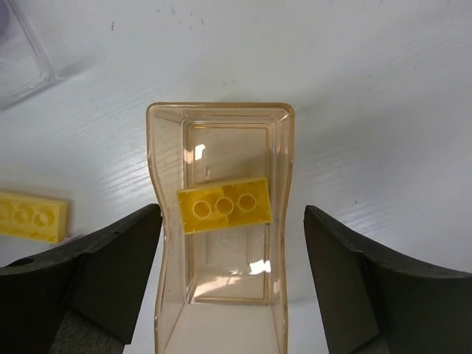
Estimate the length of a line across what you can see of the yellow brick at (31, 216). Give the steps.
Actual size ≈ 3.3 cm
Endpoints: (28, 238), (35, 196)
Size in the image = √((35 - 28)² + (238 - 196)²) = 43 px
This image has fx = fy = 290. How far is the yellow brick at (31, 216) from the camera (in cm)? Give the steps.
Distance from the camera = focal length × actual size / size in the image = 290 × 3.3 / 43 = 22.3 cm
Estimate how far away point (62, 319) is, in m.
0.071
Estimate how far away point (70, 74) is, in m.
0.218
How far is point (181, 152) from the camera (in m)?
0.222
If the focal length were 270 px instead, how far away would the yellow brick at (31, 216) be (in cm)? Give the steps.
Distance from the camera = focal length × actual size / size in the image = 270 × 3.3 / 43 = 20.7 cm
